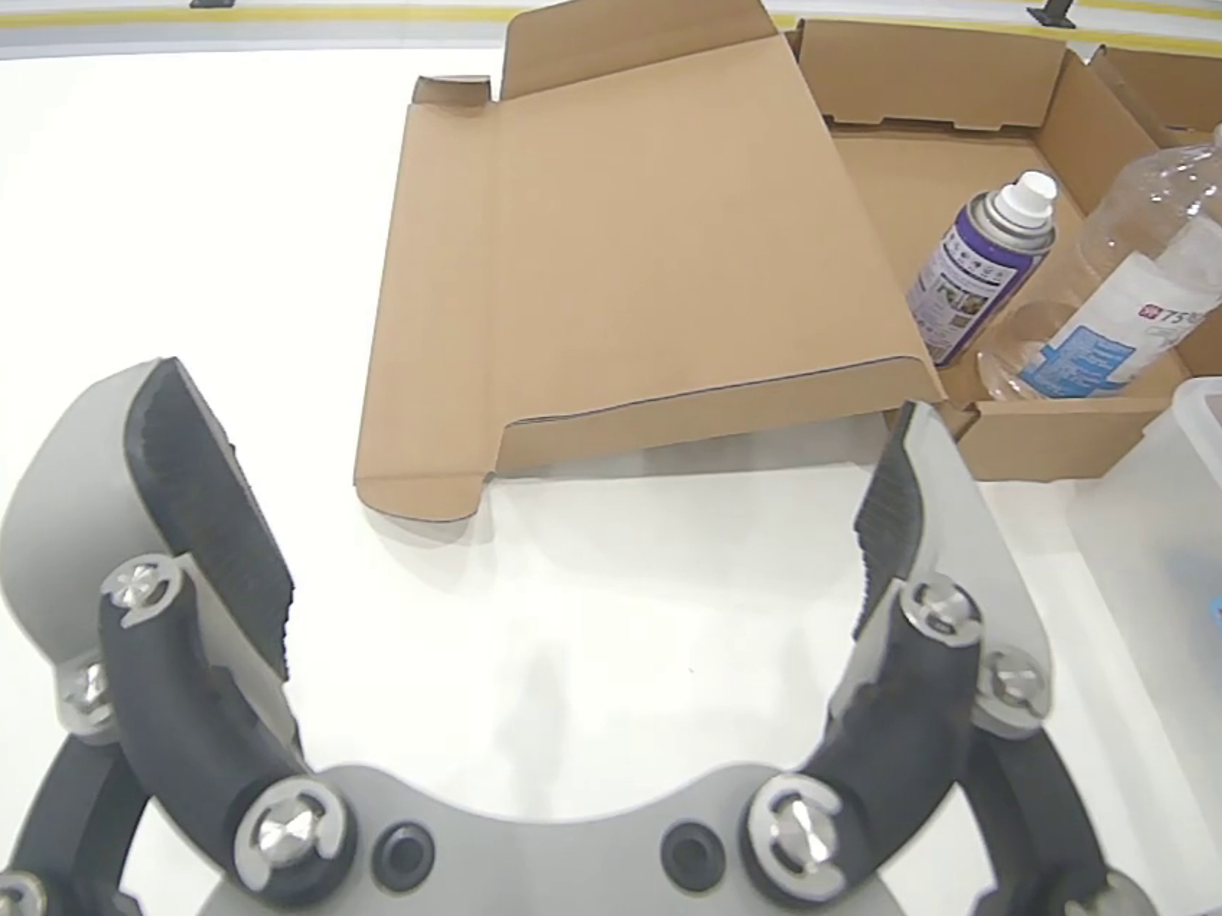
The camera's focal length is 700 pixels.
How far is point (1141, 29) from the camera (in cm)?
229.4
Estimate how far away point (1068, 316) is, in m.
0.325
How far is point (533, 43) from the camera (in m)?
0.482
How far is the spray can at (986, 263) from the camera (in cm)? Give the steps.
Physical size ≈ 4.6 cm
Endpoints: (947, 229), (1018, 291)
Apparent size = √((1018 − 947)² + (291 − 229)²) = 94 px
Distance = focal length × physical size ÷ apparent size = 700 × 4.6 ÷ 94 = 34.3 cm
